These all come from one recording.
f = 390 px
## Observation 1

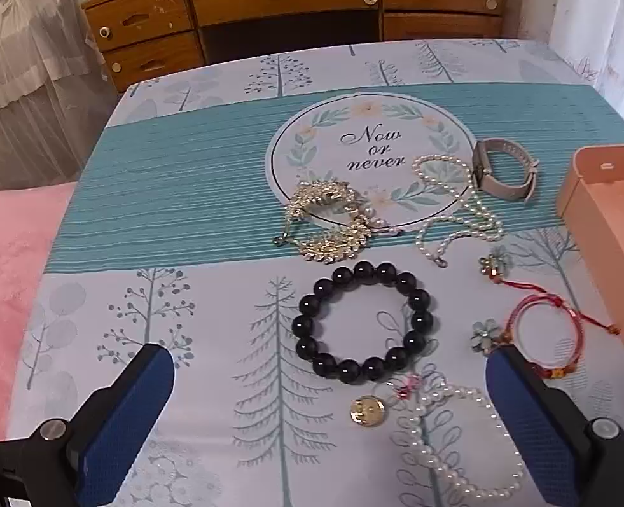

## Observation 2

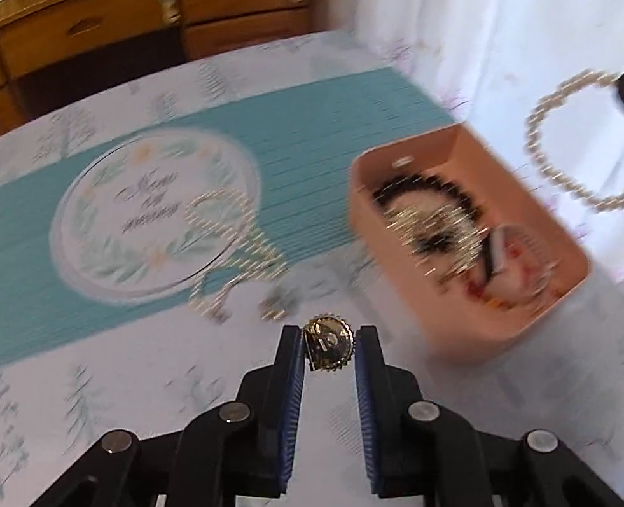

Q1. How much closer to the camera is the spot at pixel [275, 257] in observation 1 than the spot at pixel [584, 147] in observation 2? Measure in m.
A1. 0.081 meters.

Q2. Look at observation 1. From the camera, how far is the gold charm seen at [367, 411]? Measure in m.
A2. 0.221 meters.

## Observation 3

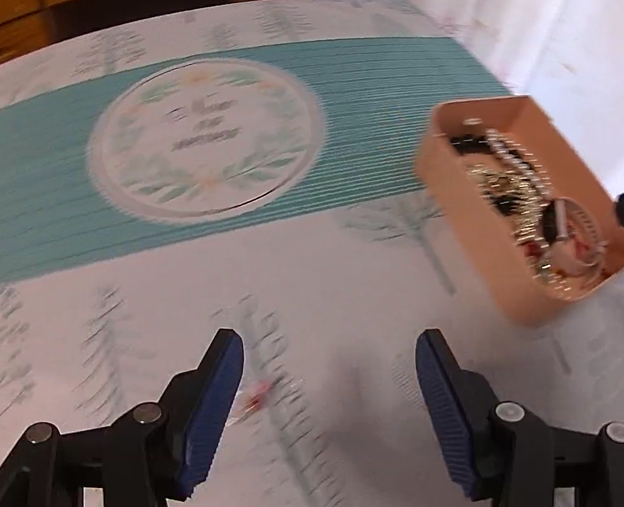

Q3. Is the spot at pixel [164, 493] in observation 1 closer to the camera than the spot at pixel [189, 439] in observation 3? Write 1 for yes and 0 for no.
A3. 0

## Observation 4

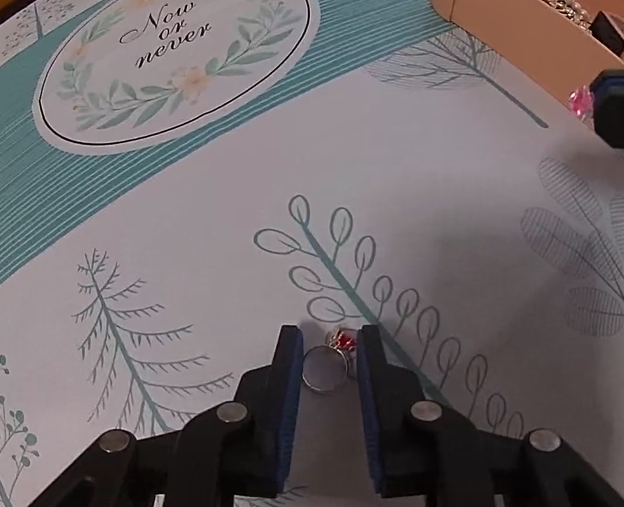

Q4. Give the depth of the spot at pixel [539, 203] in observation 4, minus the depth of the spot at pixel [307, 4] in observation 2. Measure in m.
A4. -0.740 meters.

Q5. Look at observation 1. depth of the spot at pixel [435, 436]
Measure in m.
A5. 0.208 meters.

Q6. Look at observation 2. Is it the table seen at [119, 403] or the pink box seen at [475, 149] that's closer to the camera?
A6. The table.

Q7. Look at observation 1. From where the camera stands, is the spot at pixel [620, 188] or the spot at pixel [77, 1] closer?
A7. The spot at pixel [620, 188].

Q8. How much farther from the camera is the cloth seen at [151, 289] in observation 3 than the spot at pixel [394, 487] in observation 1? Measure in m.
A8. 0.038 meters.

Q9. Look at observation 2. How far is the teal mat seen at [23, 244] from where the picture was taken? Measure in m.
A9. 0.303 meters.

